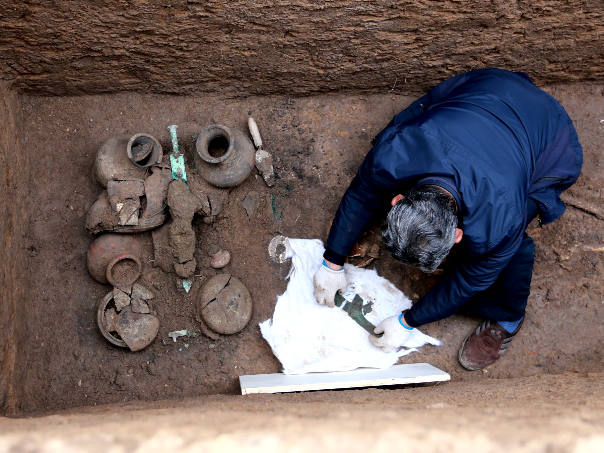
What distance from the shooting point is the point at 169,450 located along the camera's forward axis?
138 cm

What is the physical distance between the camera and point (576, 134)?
2799mm

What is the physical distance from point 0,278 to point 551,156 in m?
3.37

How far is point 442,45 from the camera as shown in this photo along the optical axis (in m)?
2.90

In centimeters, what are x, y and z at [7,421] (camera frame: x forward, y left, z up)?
(183, 118, -78)

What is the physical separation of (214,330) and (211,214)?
0.76 metres

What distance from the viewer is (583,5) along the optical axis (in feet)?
8.90

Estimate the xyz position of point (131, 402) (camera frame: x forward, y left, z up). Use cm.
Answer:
(281, 105, -109)

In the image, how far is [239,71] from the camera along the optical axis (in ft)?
9.92

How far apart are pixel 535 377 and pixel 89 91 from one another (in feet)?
11.7

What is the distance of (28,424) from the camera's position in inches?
66.6

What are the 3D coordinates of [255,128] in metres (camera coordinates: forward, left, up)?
(3.18, 0.33, 0.68)

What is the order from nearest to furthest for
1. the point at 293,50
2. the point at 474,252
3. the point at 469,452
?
the point at 469,452
the point at 474,252
the point at 293,50

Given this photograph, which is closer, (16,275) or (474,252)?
(474,252)

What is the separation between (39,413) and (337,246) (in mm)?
2060

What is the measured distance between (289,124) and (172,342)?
1729mm

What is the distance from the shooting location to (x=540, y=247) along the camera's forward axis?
10.7 ft

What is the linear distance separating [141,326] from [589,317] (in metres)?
3.05

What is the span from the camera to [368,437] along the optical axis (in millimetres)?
1419

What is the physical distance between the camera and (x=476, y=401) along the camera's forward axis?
6.98 feet

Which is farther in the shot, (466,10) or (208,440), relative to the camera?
(466,10)

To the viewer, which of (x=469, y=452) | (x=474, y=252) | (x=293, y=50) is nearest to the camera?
(x=469, y=452)
